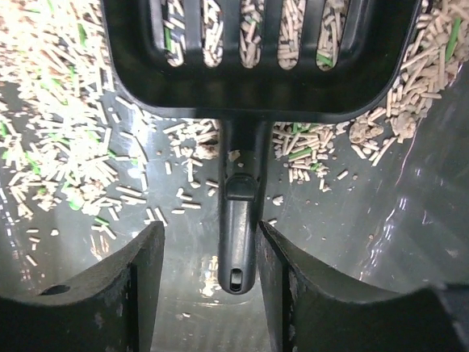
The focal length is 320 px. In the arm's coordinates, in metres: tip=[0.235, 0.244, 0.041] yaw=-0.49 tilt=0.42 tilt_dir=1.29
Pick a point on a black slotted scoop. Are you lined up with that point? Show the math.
Black slotted scoop: pixel (250, 98)
Spot straight below the gripper: (213, 203)
Gap right in the image ≈ 0.016 m
Gap up in the image ≈ 0.061 m
Image right, in the arm's axes = (cos(yaw), sin(yaw)) = (cos(-0.49), sin(-0.49)) = (0.882, -0.471)
Image up, in the arm's axes = (-sin(yaw), cos(yaw)) = (0.471, 0.882)
Move = gap right · image right + gap up · image up = 0.016 · (0.882, -0.471) + 0.061 · (0.471, 0.882) = (0.043, 0.046) m
Target = tip + move = (0.235, 0.244) + (0.043, 0.046) = (0.278, 0.290) m
Distance to move = √(0.043² + 0.046²) = 0.063 m
Lined up (within 0.02 m)? 0.063 ≥ 0.02, so no
